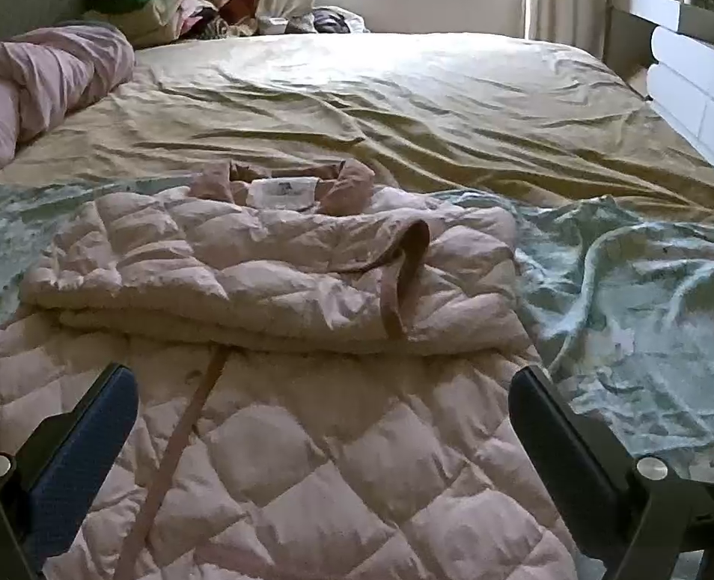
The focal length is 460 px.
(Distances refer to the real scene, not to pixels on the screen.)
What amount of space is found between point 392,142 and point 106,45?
3.088ft

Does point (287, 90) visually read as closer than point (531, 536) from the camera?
No

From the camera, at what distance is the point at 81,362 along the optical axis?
351 millimetres

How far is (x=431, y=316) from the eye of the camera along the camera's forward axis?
0.362m

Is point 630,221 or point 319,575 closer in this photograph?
point 319,575

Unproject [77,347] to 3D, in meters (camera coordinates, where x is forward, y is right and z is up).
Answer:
(0.366, -0.255, -0.059)

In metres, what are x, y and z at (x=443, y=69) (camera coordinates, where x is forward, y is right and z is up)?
(1.075, 0.232, 0.562)

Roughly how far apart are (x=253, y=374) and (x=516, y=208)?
0.382m

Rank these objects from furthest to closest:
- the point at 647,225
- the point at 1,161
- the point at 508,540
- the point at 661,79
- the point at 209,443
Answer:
the point at 661,79, the point at 1,161, the point at 647,225, the point at 209,443, the point at 508,540

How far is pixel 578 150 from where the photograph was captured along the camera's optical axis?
68.1 cm

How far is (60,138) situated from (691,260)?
1229 mm

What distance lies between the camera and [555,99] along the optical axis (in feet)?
2.858

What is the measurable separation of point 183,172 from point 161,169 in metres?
0.055

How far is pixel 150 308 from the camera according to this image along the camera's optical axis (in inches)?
14.73

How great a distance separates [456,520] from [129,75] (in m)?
1.465

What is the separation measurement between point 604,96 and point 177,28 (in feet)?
5.661

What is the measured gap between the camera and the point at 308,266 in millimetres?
409

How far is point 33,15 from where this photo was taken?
1.304m

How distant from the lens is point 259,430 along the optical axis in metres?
0.309

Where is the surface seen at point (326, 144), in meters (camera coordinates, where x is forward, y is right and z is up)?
(0.726, -0.048, 0.238)

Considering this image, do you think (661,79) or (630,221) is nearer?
(630,221)

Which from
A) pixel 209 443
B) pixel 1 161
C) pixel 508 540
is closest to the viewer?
pixel 508 540

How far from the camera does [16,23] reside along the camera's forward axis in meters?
1.236
